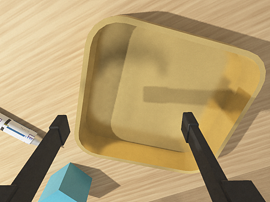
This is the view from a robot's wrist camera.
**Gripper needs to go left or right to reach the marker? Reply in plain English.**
Going by the photo, left.

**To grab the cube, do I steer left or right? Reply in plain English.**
The answer is left.

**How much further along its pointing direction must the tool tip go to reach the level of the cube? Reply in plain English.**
Roughly 4.1 cm.

